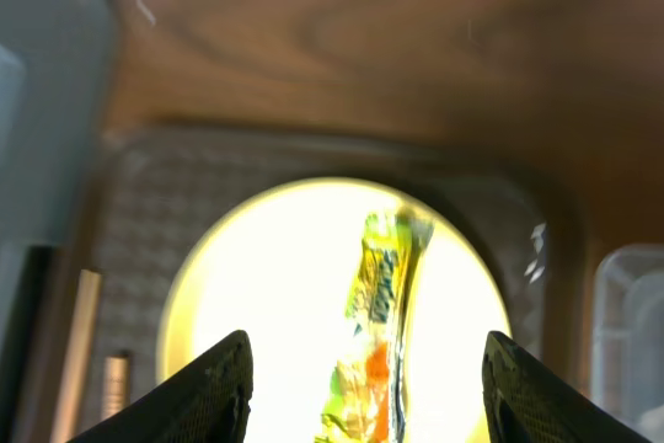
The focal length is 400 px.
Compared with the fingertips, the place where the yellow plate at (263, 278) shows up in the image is higher.
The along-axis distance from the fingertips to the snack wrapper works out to 3.0 inches.
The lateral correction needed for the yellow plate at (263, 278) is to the left.
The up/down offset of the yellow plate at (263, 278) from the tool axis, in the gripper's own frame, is 2.2 inches down.
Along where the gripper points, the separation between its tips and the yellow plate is 4.9 inches.
